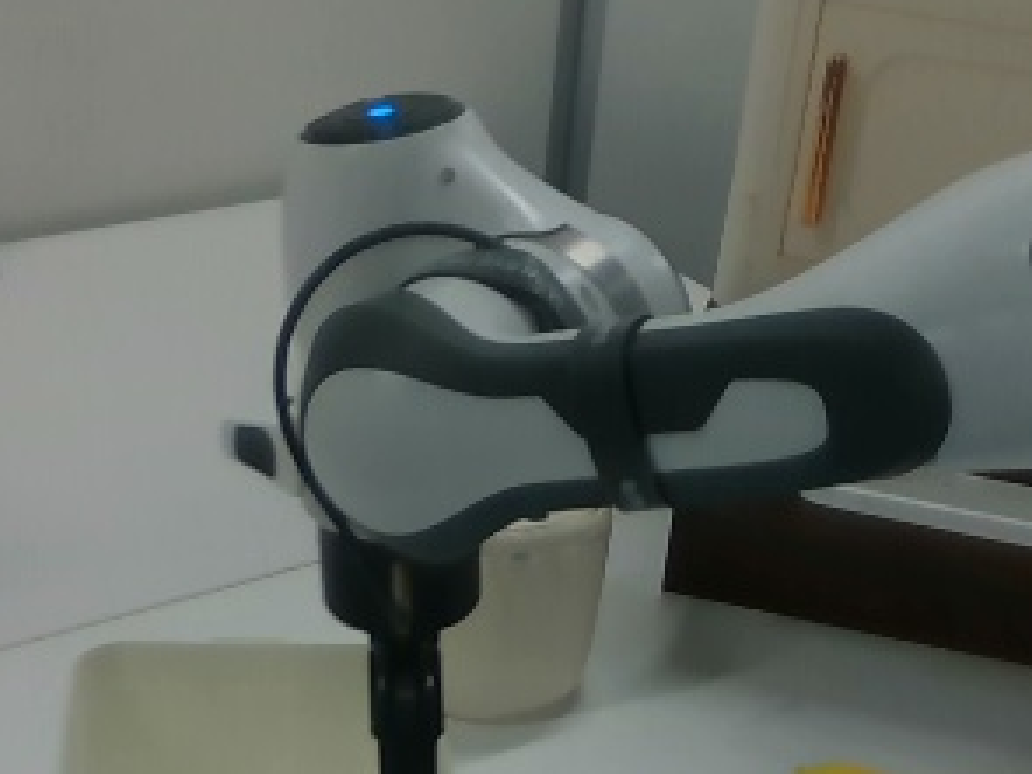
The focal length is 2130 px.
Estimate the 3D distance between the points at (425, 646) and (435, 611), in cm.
1.9
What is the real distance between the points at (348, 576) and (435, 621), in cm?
4.5
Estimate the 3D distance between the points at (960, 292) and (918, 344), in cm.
2.1
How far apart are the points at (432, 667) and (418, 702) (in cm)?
4.7
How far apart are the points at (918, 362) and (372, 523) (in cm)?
22.0
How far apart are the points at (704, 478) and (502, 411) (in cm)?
7.7
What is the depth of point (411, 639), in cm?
96.5
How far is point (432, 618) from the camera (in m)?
0.96
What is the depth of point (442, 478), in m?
0.77
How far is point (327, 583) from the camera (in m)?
0.97
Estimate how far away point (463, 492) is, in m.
0.77
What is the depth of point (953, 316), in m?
0.68
